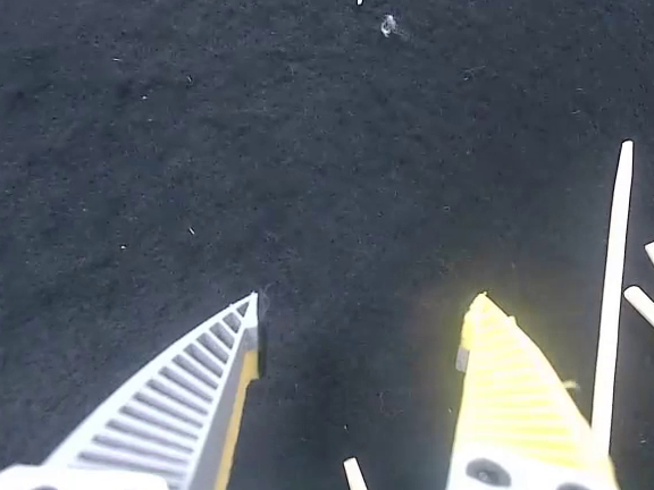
Please identify which of the point at (x=285, y=432) and the point at (x=164, y=444) is nearest the camera.
Answer: The point at (x=164, y=444) is nearer the lens.
Measured from the camera, is the point at (x=384, y=345) farther than the point at (x=468, y=73)?
Answer: No
I want to know how far the point at (x=219, y=245) is from the camera. In millimeters, please. Roughly is fine.
Answer: That's 172 mm.
